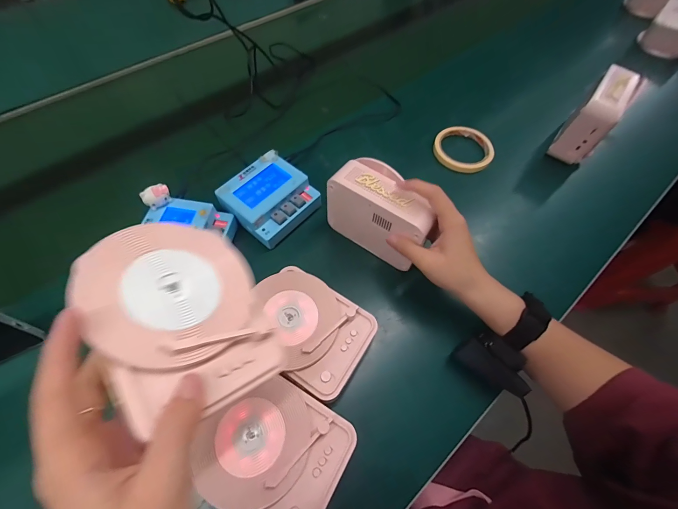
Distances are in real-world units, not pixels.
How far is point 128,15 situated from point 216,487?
1034 mm

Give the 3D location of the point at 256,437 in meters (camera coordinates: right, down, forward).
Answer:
(-0.071, 0.158, 0.261)

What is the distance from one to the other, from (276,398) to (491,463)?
0.327 m

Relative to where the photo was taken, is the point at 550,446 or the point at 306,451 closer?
the point at 306,451

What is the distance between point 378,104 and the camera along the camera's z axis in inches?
21.28

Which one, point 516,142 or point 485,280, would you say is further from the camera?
point 516,142

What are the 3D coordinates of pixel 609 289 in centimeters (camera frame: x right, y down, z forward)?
(89.6, 11.4, 100.1)

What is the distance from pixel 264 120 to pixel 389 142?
23.1 cm

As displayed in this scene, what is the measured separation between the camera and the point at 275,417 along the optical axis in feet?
0.880

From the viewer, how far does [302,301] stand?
1.046 feet

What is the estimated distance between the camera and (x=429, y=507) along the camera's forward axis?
0.363 meters

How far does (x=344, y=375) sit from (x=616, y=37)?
3.408 ft

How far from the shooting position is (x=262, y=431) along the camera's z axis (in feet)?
0.863

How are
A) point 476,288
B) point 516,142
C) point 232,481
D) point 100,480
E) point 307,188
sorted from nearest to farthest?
point 100,480 → point 232,481 → point 476,288 → point 307,188 → point 516,142

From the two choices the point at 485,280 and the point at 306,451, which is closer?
the point at 306,451

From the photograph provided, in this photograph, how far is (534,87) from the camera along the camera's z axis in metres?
0.803

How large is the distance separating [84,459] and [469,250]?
322mm

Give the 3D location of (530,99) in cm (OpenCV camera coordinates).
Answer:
(50.1, -40.6, 78.8)

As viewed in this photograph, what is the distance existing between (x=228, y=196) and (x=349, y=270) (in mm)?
188

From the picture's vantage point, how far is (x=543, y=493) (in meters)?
0.302

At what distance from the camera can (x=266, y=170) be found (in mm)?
414

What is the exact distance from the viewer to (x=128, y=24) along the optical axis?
0.758 m

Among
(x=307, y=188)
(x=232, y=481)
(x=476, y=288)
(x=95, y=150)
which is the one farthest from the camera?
(x=95, y=150)
